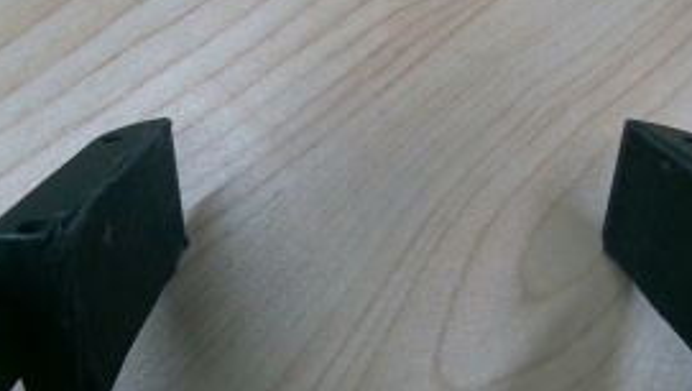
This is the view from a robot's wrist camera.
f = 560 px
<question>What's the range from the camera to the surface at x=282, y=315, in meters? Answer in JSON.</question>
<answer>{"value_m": 0.10}</answer>
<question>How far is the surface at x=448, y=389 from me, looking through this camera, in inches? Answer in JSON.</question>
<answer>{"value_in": 4}</answer>
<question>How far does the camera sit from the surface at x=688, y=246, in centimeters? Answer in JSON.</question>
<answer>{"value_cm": 7}</answer>
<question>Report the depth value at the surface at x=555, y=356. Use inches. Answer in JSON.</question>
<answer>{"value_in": 4}</answer>
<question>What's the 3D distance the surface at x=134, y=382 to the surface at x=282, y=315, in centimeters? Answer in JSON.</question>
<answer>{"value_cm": 3}</answer>
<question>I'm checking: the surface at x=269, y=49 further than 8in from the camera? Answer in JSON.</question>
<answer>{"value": false}</answer>
